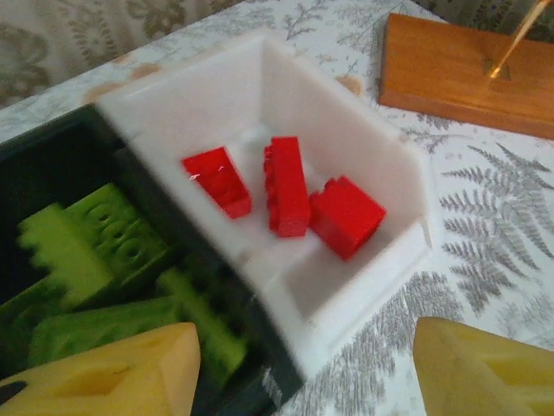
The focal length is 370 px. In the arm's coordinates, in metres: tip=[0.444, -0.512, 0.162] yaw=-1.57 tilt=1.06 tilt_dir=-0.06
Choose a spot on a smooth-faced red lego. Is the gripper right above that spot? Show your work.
Smooth-faced red lego: at (210, 168)
Going straight down, the gripper lands at: (284, 392)
Offset right in the image: about -0.050 m
Offset up in the image: about 0.134 m
Image right, in the arm's axes = (cos(yaw), sin(yaw)) = (cos(-1.57), sin(-1.57)) = (0.001, -1.000)
Image up, in the arm's axes = (-sin(yaw), cos(yaw)) = (1.000, 0.001)
Move = offset right * image right + offset up * image up = -0.050 * (0.001, -1.000) + 0.134 * (1.000, 0.001) = (0.134, 0.050) m
New position = tip + move = (0.444, -0.512) + (0.134, 0.050) = (0.578, -0.462) m
Length of the move = sqrt(0.134^2 + 0.050^2) = 0.143 m
Lined up (within 0.02 m)? 0.143 >= 0.02, so no
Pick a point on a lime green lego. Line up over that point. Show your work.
Lime green lego: at (62, 336)
Going straight down, the gripper lands at: (284, 392)
Offset right in the image: about -0.107 m
Offset up in the image: about 0.024 m
Image right, in the arm's axes = (cos(yaw), sin(yaw)) = (cos(-1.57), sin(-1.57)) = (0.001, -1.000)
Image up, in the arm's axes = (-sin(yaw), cos(yaw)) = (1.000, 0.001)
Move = offset right * image right + offset up * image up = -0.107 * (0.001, -1.000) + 0.024 * (1.000, 0.001) = (0.024, 0.107) m
New position = tip + move = (0.444, -0.512) + (0.024, 0.107) = (0.468, -0.405) m
Length of the move = sqrt(0.024^2 + 0.107^2) = 0.110 m
Already lined up (within 0.02 m)? 0.110 >= 0.02, so no
